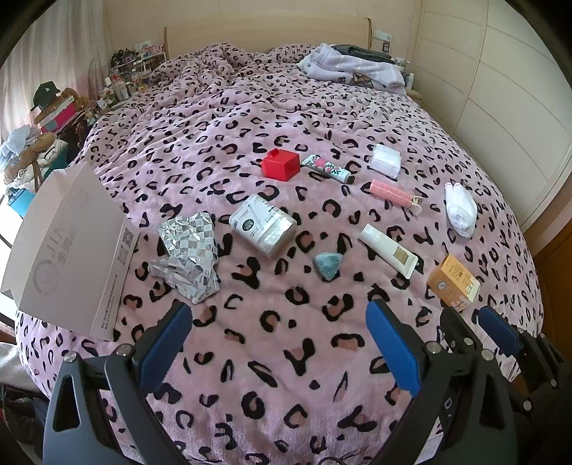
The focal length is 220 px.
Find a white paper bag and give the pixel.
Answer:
(67, 251)

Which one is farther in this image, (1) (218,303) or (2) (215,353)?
(1) (218,303)

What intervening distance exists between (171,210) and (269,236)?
19.9cm

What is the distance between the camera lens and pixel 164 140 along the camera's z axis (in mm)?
495

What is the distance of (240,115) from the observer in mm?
512

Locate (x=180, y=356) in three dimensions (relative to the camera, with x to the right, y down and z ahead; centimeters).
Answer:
(-12.8, 15.0, 23.3)

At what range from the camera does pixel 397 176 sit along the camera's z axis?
381 millimetres

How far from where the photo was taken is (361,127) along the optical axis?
1.725 ft

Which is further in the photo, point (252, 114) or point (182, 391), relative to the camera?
point (252, 114)

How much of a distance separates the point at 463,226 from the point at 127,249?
0.59m

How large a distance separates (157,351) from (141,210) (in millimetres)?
371

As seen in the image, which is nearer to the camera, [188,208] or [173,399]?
[173,399]

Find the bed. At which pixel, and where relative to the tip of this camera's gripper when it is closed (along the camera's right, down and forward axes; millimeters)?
(271, 117), offset (-23, -364, 402)

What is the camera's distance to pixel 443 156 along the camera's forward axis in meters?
0.46

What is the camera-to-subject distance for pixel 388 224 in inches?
13.61

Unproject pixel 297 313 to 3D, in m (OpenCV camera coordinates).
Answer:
(0.023, 0.096, 0.274)

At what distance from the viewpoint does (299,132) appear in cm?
47.0

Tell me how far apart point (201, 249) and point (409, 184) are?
404mm

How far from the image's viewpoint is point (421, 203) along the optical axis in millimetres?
357
